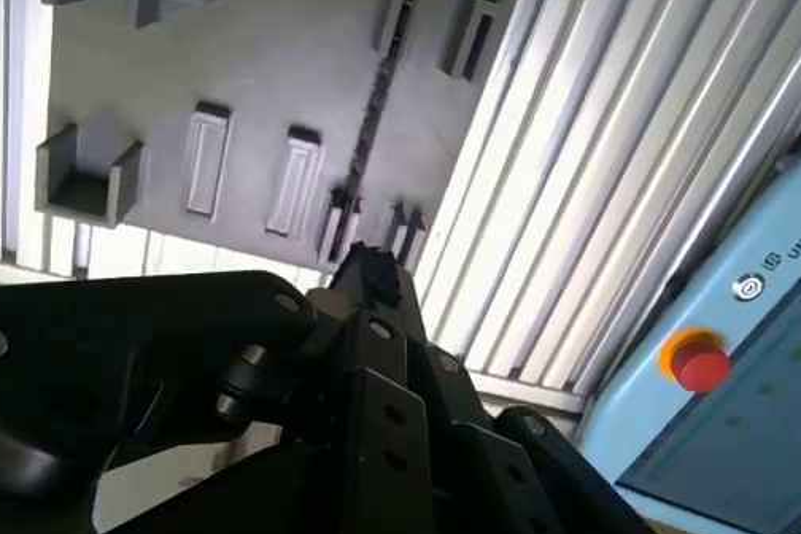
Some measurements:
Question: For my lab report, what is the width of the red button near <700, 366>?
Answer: 2.8 cm

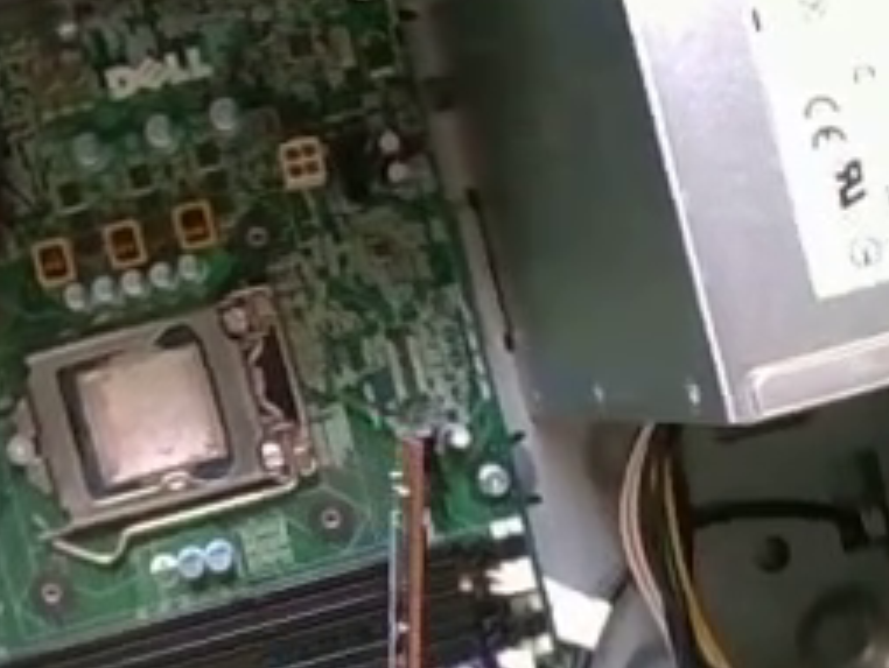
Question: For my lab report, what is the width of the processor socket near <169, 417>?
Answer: 6.7 cm

